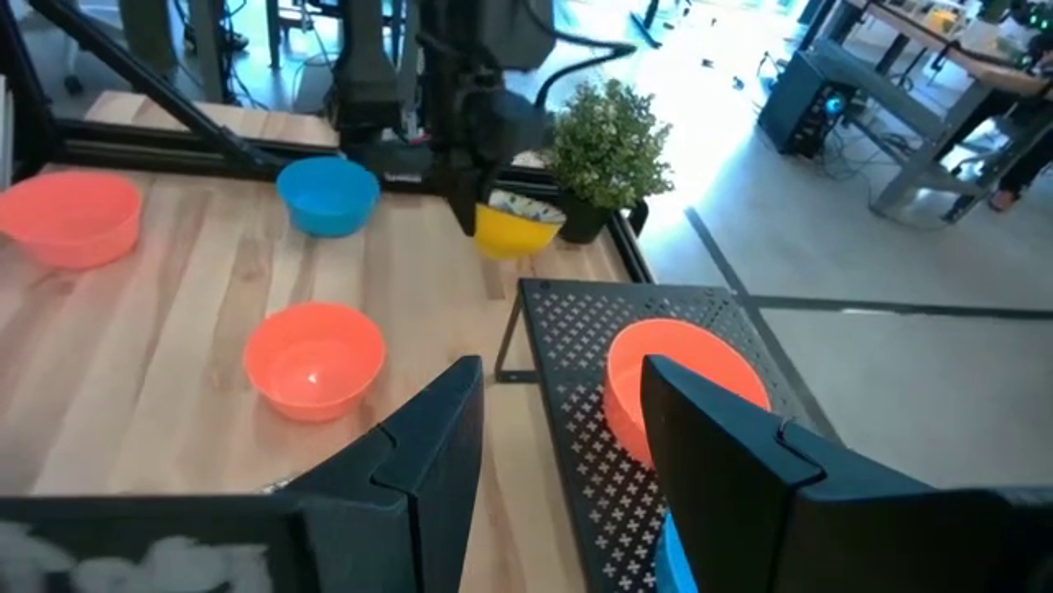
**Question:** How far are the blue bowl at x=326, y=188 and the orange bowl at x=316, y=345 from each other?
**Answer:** about 25.7 centimeters

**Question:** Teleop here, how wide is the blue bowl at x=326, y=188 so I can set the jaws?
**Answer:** about 11.6 centimeters

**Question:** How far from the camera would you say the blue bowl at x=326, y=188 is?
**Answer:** about 69.4 centimeters

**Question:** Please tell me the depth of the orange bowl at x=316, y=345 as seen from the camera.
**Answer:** about 52.5 centimeters

